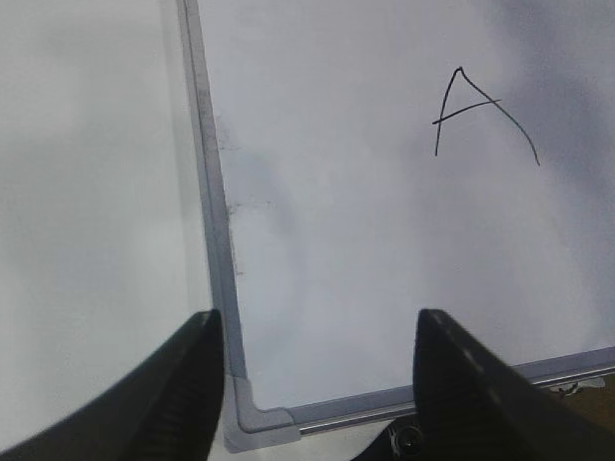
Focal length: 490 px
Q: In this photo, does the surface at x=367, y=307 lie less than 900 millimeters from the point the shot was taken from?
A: yes
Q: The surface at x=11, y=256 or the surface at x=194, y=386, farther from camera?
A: surface at x=11, y=256
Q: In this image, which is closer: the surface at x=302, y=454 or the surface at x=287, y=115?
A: surface at x=302, y=454
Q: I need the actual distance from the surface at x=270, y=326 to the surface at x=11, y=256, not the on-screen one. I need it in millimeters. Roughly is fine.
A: 182
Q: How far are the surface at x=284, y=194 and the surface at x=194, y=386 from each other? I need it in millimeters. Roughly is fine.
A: 290
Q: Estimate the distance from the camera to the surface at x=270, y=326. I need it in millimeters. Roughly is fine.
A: 344
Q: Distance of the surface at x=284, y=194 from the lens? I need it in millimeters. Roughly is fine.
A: 380
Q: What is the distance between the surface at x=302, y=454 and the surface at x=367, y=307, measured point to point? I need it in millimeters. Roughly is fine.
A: 106
